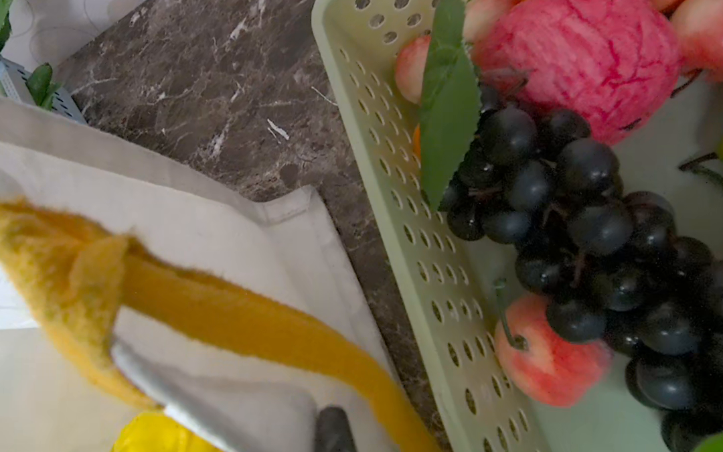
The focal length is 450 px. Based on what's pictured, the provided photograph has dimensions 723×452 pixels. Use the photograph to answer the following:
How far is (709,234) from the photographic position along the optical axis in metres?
0.20

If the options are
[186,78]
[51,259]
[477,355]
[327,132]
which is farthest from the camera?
[186,78]

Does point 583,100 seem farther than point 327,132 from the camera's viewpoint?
No

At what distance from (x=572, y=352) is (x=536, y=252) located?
36 mm

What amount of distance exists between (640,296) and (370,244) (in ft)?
0.46

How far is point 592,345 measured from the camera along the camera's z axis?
0.18 meters

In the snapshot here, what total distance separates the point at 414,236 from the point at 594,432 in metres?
0.11

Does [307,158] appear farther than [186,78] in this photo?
No

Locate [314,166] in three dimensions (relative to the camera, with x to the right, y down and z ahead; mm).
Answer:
(-33, -38, 299)

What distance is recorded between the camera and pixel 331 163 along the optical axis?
29.3 centimetres

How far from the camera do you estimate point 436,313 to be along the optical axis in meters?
0.18

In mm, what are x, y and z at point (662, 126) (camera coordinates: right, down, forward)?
(132, -43, 213)

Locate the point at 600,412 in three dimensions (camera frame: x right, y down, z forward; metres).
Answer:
(0.100, 0.073, 0.213)

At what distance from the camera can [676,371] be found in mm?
165

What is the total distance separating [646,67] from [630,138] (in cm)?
5.5

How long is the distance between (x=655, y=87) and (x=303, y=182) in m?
0.20

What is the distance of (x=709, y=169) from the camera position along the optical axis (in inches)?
7.89

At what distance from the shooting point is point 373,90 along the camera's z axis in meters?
0.23

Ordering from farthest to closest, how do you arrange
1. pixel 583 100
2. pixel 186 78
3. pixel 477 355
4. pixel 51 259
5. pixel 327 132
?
pixel 186 78
pixel 327 132
pixel 477 355
pixel 583 100
pixel 51 259

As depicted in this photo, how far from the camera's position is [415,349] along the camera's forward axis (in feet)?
0.83

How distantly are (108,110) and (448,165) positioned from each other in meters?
0.40

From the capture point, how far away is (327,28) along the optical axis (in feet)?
0.68

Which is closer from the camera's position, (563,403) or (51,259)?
(51,259)
